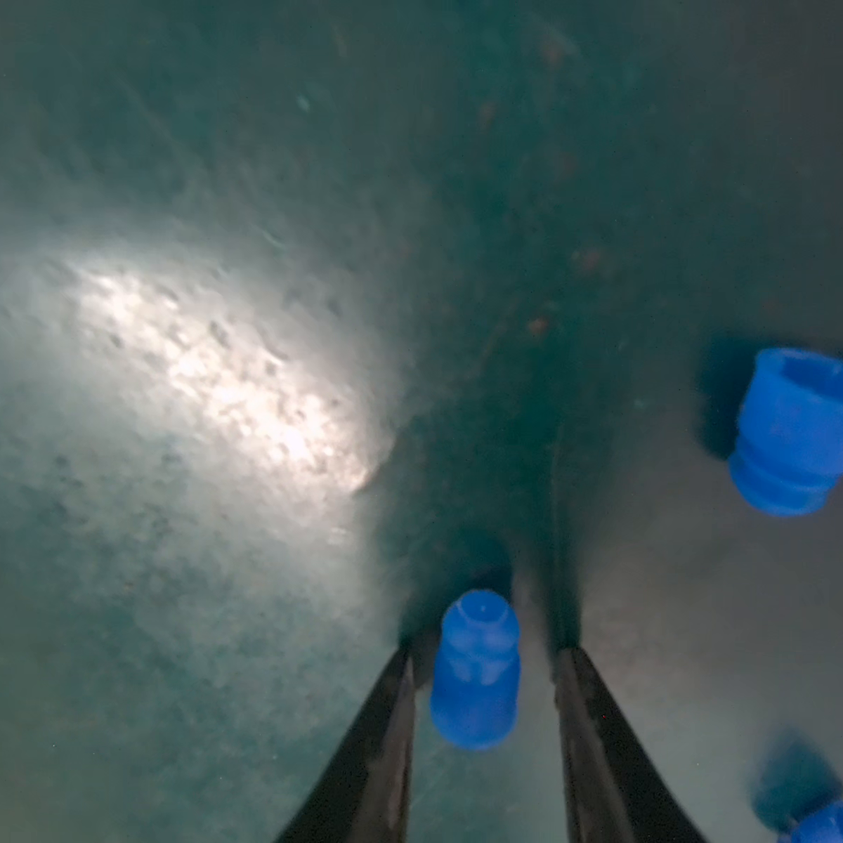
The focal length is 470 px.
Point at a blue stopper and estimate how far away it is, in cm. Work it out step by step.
Location: (475, 686)
Edge pixels: (434, 666), (519, 673)
Apparent span = sqrt((519 - 434)^2 + (673 - 666)^2) = 85 px
Actual span ≈ 1.5 cm
Depth = focal length * actual span / apparent span = 470 * 1.5 / 85 = 8.3 cm
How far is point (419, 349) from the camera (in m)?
0.073
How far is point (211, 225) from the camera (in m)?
0.067
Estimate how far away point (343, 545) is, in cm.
8.6
